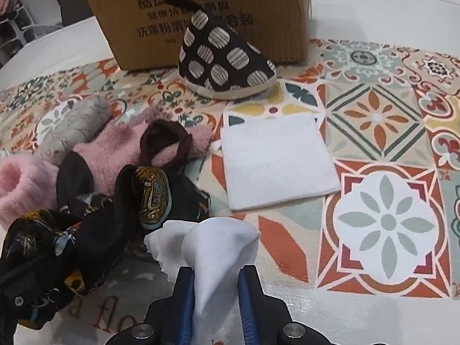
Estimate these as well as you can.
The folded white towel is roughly 77 millimetres across.
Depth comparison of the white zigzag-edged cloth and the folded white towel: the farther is the folded white towel.
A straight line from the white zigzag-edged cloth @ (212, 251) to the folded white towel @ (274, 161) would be 117 millimetres long.
